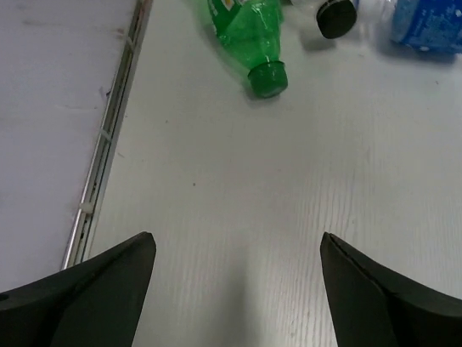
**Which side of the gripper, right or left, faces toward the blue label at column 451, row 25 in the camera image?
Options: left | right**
right

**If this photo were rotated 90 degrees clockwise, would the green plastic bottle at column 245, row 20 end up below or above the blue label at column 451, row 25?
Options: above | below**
above

